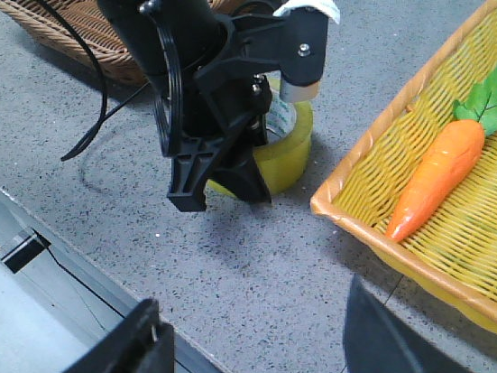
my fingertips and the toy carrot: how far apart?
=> 30.0 cm
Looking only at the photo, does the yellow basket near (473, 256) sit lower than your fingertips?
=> no
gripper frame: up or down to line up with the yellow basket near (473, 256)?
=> down
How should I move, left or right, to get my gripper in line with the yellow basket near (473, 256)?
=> right
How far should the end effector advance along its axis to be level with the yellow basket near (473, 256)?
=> 21.1 cm
